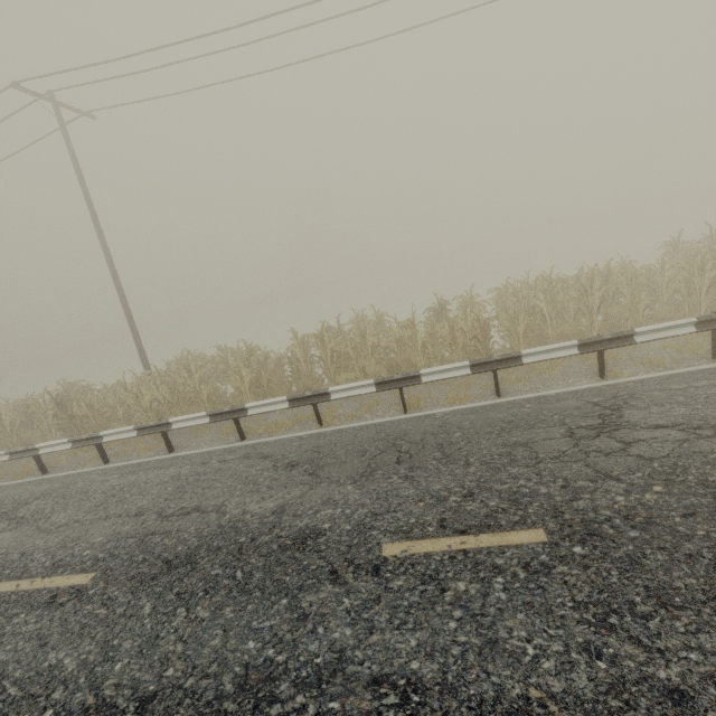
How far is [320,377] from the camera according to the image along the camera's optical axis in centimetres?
1115

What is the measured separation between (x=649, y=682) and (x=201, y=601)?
163 inches

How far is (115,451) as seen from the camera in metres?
10.3

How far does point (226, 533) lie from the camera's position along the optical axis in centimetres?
513

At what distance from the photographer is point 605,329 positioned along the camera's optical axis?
9727 mm

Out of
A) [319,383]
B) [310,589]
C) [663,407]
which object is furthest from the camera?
[319,383]

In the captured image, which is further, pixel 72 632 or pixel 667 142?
pixel 667 142

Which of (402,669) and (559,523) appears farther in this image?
(559,523)

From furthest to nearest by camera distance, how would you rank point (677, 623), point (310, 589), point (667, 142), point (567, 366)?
point (667, 142)
point (567, 366)
point (310, 589)
point (677, 623)

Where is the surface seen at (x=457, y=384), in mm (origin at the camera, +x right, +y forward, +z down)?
(2461, 8898, 653)

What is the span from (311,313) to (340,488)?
3336 cm

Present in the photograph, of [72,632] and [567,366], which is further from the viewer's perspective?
[567,366]

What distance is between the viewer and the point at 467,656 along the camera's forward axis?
9.52 ft

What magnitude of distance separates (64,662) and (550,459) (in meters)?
6.14

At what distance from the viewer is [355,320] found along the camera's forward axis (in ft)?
45.2

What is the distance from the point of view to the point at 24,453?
948 centimetres

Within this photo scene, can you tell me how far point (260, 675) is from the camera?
316 centimetres
